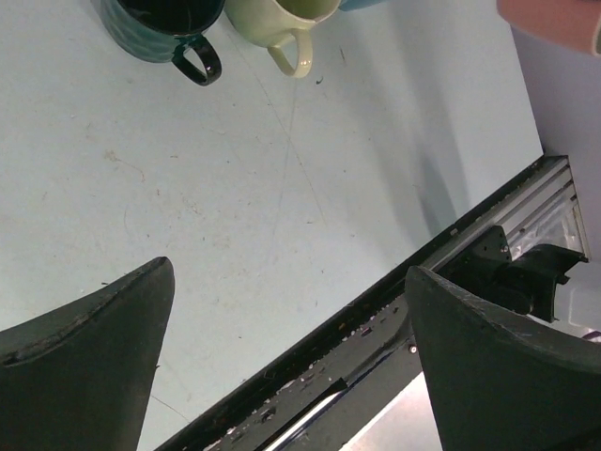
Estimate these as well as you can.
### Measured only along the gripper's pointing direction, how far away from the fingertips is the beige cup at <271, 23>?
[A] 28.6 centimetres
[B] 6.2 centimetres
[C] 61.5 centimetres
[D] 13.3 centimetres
A

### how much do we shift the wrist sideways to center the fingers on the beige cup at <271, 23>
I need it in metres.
0.016 metres to the left.

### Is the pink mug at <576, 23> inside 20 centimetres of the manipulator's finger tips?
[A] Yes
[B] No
B

